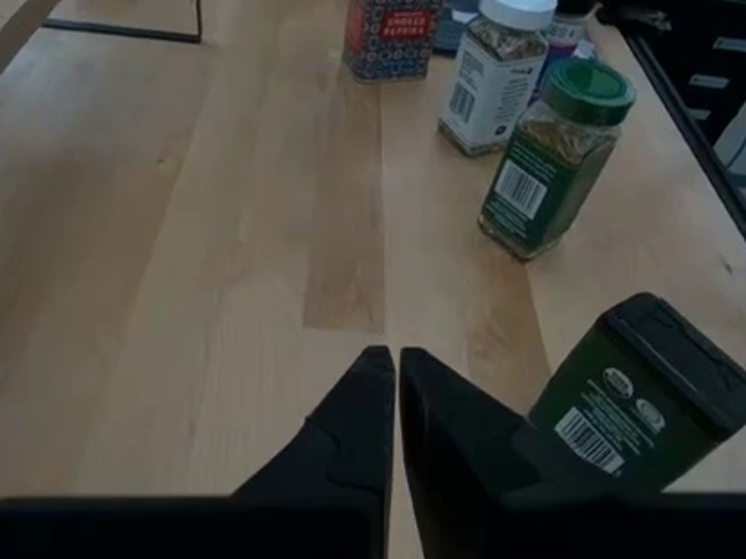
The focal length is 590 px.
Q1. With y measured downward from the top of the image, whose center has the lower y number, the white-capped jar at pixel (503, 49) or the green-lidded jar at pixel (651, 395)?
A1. The white-capped jar

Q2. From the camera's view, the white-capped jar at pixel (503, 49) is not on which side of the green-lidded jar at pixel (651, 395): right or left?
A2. Right

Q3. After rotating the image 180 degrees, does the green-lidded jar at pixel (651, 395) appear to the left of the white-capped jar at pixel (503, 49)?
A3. Yes

